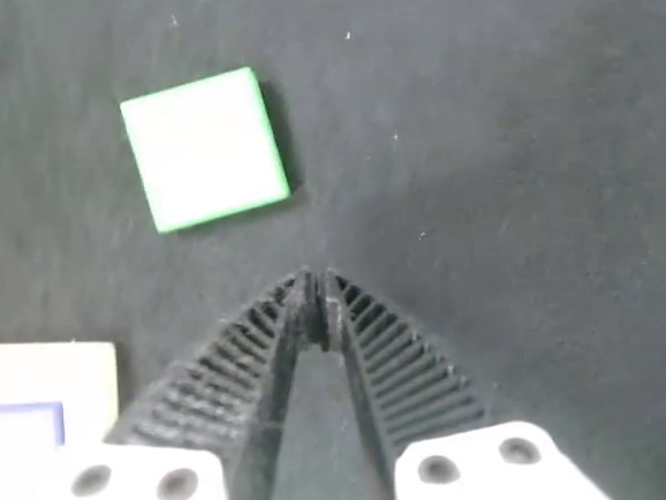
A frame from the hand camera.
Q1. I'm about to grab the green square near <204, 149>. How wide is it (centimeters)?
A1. 3.6 cm.

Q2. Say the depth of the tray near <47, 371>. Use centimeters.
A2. 14.7 cm.

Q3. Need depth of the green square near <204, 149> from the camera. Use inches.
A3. 5.4 in.

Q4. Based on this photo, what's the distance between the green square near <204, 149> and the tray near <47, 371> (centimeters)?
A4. 7.7 cm.

